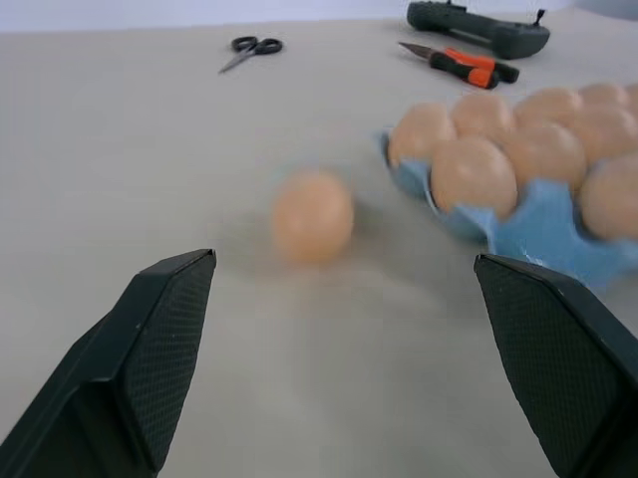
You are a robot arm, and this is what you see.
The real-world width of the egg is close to 37mm.
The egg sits 173mm from the camera.
